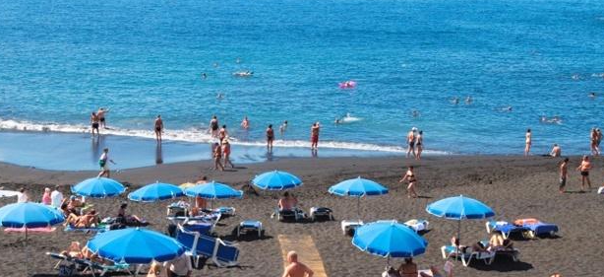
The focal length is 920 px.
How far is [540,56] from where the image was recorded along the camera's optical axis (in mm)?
66637

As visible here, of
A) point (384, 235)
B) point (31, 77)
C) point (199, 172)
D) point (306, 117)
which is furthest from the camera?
point (31, 77)

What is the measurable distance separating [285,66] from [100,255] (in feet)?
149

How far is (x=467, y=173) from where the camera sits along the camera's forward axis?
31108 millimetres

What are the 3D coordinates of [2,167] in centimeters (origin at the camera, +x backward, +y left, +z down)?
(-3165, 1039, 99)

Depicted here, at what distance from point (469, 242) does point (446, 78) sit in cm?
3571

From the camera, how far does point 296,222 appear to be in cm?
2299

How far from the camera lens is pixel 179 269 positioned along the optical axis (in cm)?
1542

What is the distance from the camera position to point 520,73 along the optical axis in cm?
5857

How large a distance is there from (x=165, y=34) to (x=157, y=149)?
41227 millimetres

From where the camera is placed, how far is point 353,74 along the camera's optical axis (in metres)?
57.5

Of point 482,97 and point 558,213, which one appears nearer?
point 558,213

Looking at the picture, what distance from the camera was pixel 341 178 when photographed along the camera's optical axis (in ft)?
97.6

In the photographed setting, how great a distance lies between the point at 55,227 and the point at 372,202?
350 inches

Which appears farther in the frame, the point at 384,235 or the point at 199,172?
the point at 199,172

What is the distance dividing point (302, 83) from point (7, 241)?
3445 centimetres

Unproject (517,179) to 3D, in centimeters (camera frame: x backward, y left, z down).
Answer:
(-2993, -697, 134)

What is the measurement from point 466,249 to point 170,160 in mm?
17024

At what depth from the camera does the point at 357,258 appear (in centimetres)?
1942

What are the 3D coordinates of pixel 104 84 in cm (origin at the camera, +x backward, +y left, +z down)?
(-5198, 1120, -307)

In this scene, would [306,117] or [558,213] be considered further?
[306,117]

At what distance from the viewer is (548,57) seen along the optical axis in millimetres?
66148

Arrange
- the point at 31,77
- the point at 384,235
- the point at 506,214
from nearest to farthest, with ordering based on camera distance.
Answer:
the point at 384,235, the point at 506,214, the point at 31,77
